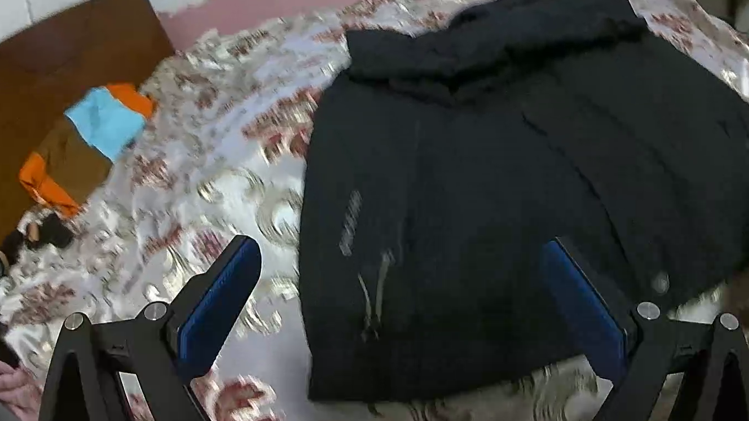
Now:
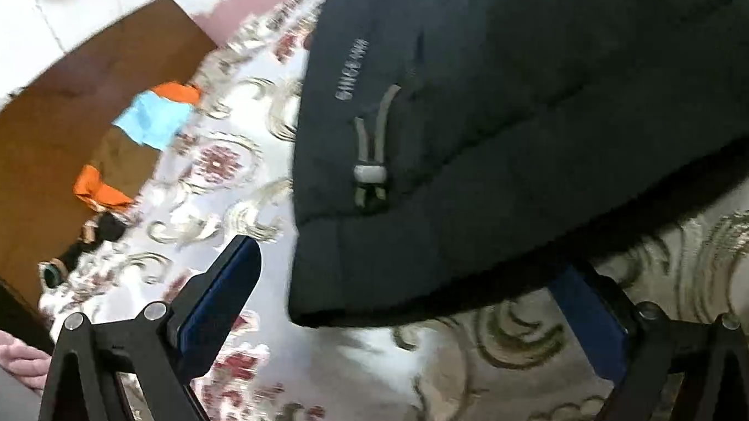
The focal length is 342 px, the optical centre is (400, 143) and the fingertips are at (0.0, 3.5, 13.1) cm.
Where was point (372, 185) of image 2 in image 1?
[373, 330]
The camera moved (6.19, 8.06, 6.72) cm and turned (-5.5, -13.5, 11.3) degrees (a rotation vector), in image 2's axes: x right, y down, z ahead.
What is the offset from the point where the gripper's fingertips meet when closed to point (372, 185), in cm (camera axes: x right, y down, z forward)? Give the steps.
Match in image 1: (373, 330)
Lens distortion: significant, but it mostly cancels in the depth
With the camera's turn undone = (373, 330) rotated by (5.5, 13.5, -11.3) degrees = (486, 287)
Disparity in x = 486 - 372 = 114 px
Pixels from centre = 486 - 400 = 86 px
Depth = (focal length * move right - pixels from centre * move ahead) / disparity = (342 * 6.19 - 86 * 6.72) / 114 = (2116.98 - 577.92) / 114 = 1539.06 / 114 = 13.5 cm
Right of the camera = (x - centre x) * depth / focal length = (372 - 400) * 13.5 / 342 = -1.1 cm
Down from the camera = (y - centre y) * depth / focal length = (185 - 143) * 13.5 / 342 = 1.7 cm
Offset = (right, down, depth) - fingertips = (-1.1, 1.7, 13.5) - (0.0, 3.5, 13.1) = (-1.1, -1.8, 0.4) cm
Between the fingers? maybe
